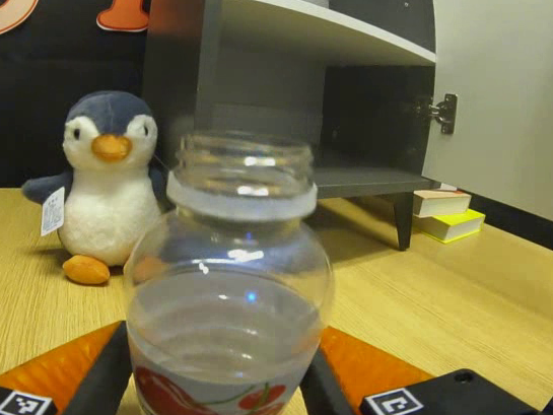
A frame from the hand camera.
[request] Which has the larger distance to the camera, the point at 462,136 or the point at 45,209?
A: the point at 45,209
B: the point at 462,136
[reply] B
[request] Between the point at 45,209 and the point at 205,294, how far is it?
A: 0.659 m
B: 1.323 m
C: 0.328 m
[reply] C
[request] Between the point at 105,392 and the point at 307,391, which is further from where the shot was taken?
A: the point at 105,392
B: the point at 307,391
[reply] B
